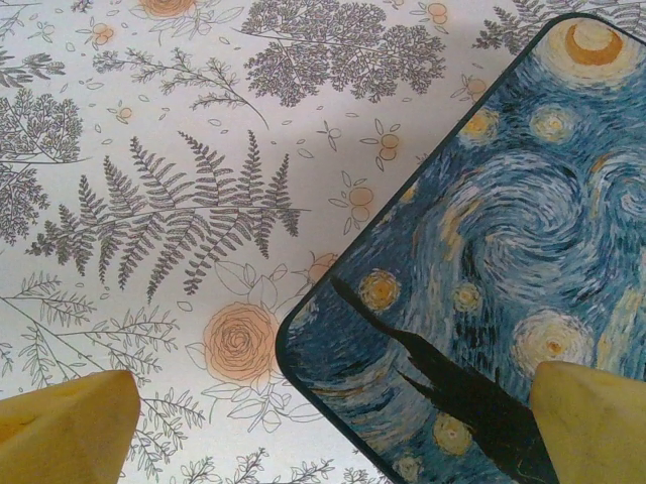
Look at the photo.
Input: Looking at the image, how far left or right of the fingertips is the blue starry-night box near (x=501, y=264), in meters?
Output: Right 0.054 m
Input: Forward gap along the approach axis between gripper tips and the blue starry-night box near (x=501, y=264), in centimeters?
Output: 4.1 cm
